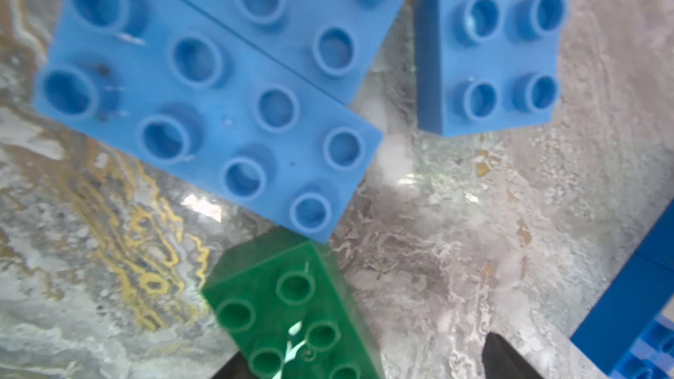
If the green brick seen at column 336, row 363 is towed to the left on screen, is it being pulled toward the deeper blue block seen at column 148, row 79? yes
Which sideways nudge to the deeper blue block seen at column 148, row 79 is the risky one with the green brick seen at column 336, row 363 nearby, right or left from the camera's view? right
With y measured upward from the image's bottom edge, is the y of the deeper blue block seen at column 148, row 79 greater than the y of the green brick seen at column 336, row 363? yes
